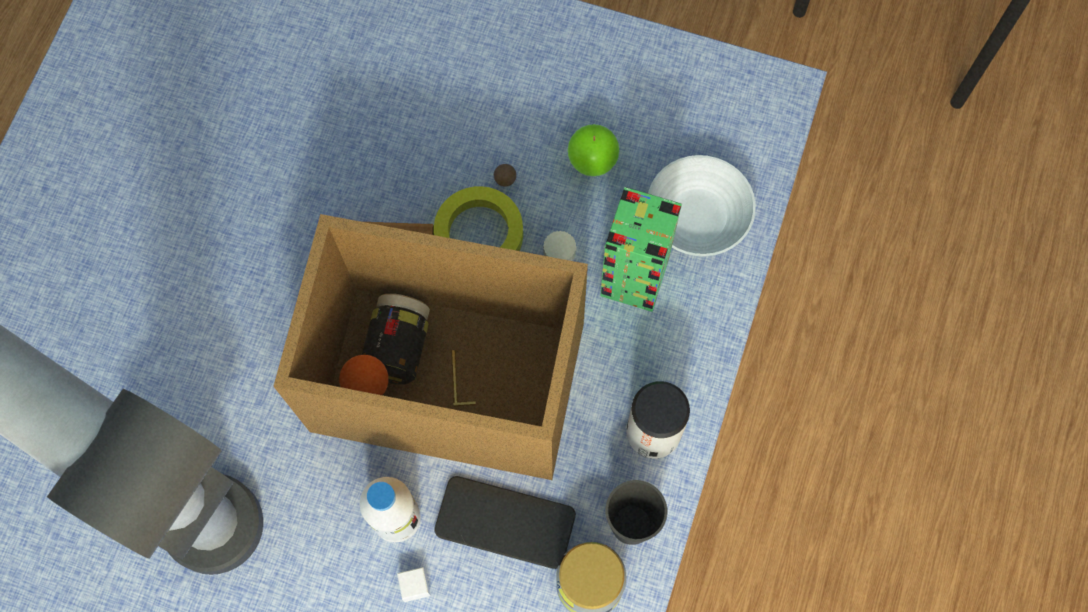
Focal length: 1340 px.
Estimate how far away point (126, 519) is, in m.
0.959
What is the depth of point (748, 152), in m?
1.733
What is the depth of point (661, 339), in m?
1.656
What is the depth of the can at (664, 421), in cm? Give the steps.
Actual span ≈ 6.2 cm
Endpoints: (630, 413), (684, 426)
Span in the image = sqrt((684 - 630)^2 + (426 - 413)^2) = 56 px
Depth = focal length * actual span / span in the image = 1340 * 6.2 / 56 = 148.4 cm
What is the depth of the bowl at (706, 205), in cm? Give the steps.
Actual span ≈ 13.0 cm
Endpoints: (685, 157), (726, 250)
Span in the image = sqrt((726 - 685)^2 + (250 - 157)^2) = 102 px
Depth = focal length * actual span / span in the image = 1340 * 13.0 / 102 = 170.8 cm
